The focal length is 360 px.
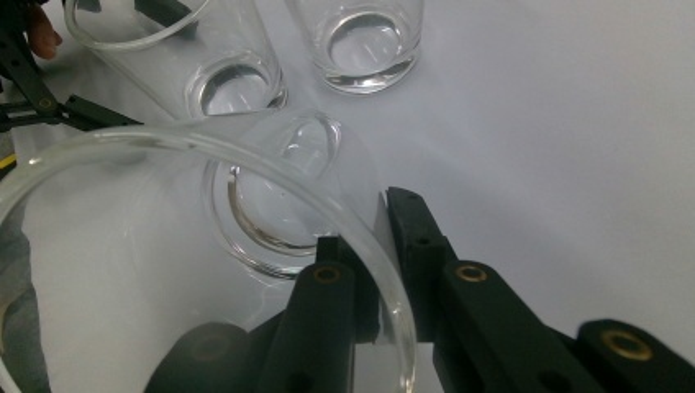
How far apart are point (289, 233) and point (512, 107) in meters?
0.13

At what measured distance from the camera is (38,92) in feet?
0.59

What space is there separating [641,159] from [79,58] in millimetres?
357

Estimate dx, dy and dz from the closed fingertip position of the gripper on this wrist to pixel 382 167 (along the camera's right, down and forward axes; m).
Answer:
(0.010, -0.021, 0.071)

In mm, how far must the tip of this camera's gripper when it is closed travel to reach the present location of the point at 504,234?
79

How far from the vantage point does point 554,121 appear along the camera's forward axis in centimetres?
17.6

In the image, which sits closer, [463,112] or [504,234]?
[504,234]

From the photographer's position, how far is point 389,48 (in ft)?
0.66

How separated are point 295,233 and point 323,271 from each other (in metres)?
0.07

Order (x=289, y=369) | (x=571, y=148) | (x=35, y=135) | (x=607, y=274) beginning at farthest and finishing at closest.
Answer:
(x=35, y=135)
(x=571, y=148)
(x=607, y=274)
(x=289, y=369)

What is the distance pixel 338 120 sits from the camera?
200 mm

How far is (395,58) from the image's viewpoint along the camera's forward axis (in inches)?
7.78

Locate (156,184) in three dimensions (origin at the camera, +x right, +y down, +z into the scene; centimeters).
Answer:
(-8.7, -0.5, 16.2)

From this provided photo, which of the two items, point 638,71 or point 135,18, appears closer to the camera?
point 638,71

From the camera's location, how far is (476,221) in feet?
0.54

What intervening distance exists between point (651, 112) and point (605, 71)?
30 mm

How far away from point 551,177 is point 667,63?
88 millimetres

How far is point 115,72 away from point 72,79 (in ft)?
0.11

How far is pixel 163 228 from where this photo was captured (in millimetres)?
152

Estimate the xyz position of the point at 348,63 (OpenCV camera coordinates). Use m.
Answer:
(0.001, -0.077, 0.206)

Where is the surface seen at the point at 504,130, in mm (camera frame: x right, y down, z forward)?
(79, -33, 180)

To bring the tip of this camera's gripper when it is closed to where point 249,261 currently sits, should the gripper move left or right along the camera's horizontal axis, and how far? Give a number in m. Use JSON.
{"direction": "left", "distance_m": 0.048}

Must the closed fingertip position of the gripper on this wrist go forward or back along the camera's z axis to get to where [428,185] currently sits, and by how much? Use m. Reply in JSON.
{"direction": "forward", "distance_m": 0.063}

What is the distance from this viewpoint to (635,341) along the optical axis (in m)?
0.05

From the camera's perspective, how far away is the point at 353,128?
196 millimetres

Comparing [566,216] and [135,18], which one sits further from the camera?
[135,18]

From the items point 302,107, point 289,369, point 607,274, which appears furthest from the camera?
point 302,107
